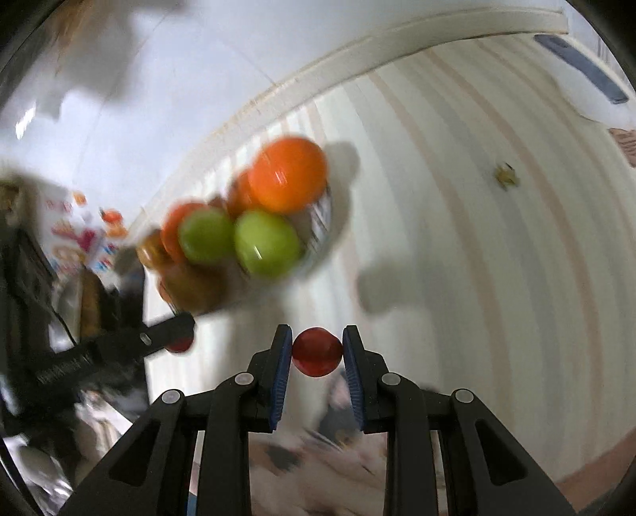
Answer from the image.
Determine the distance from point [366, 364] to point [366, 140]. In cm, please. 22.2 cm
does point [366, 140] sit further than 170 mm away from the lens Yes
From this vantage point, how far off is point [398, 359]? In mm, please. 172 mm
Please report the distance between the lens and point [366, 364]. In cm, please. 9.6 cm
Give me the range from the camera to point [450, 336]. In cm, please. 15.6 cm
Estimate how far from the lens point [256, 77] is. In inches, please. 9.5 in
